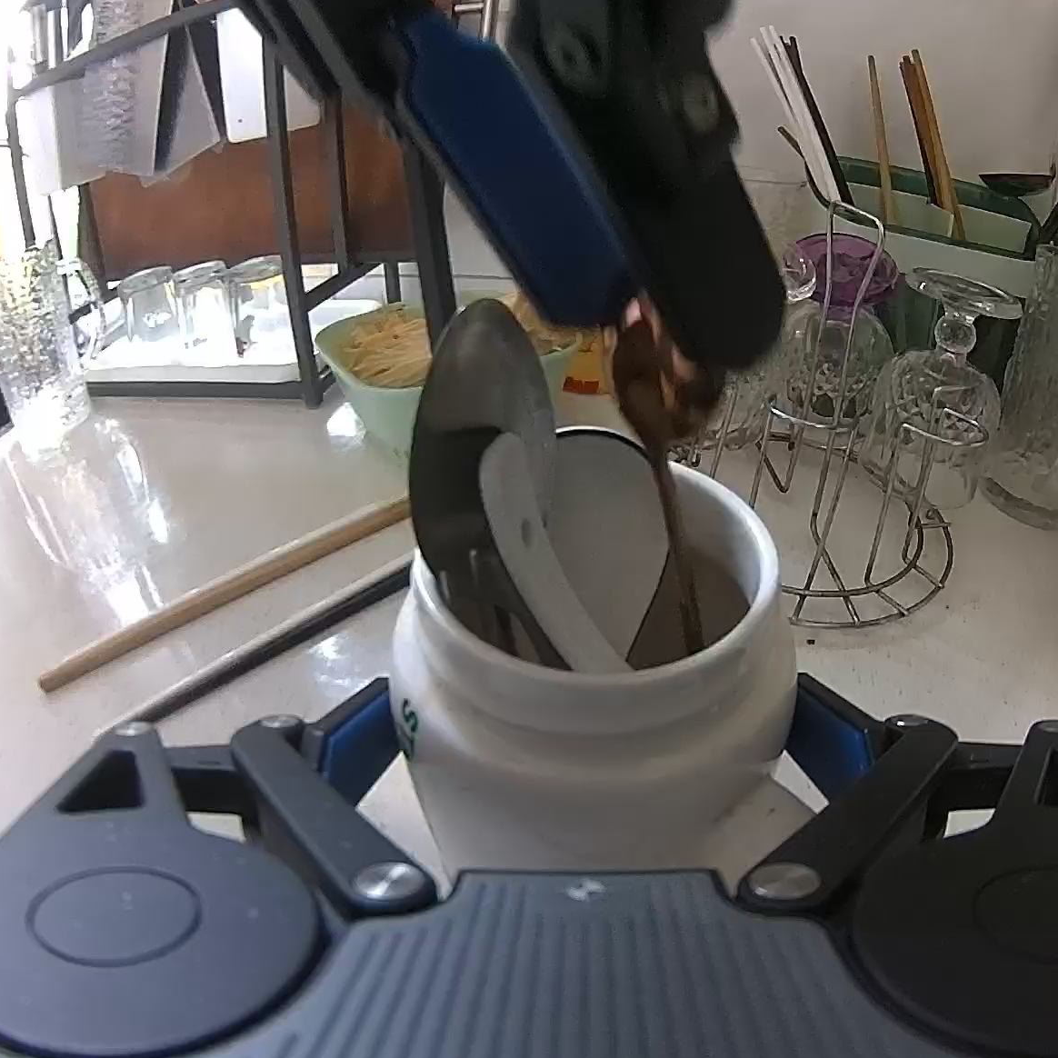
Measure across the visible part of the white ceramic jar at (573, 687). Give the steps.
Actual size ≈ 6.8 cm
Edges: (395, 722), (794, 646)
Size in pixels = √((794 − 395)² + (722 − 646)²) = 406 px
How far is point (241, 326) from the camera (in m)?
0.477
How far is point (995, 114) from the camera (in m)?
0.369
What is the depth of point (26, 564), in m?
0.300
